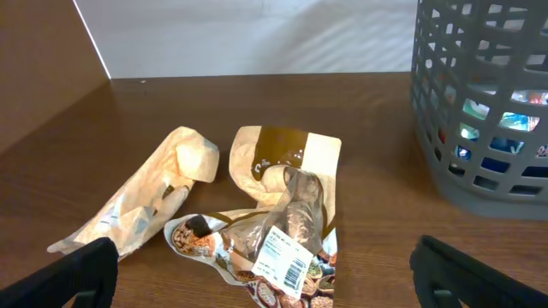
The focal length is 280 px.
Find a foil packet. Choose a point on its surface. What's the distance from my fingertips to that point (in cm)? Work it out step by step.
Where the fingertips would meet: at (272, 253), depth ≈ 9.5 cm
Foil packet: at (157, 179), depth ≈ 31.9 cm
Forward = object depth - fingertip depth = 31.9 - 9.5 = 22.4 cm
Right of the fingertips ≈ -13.5 cm
Down from the fingertips ≈ -0.5 cm
Distance = √(forward² + right² + down²) = √(22.4² + (-13.5)² + (-0.5)²) = 26.2 cm
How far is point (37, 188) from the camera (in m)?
0.38
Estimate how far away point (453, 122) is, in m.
0.25
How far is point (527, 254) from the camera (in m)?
0.24
